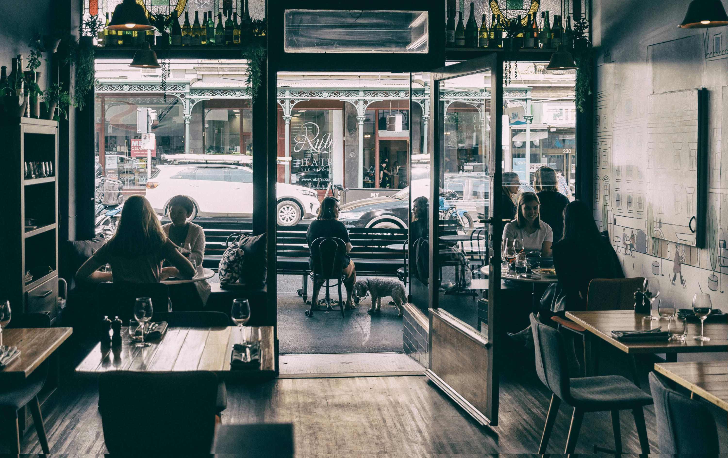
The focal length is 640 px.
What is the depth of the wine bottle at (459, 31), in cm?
554.7
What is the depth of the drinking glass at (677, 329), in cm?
290.4
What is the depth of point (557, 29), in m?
5.676
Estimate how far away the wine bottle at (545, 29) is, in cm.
566.8
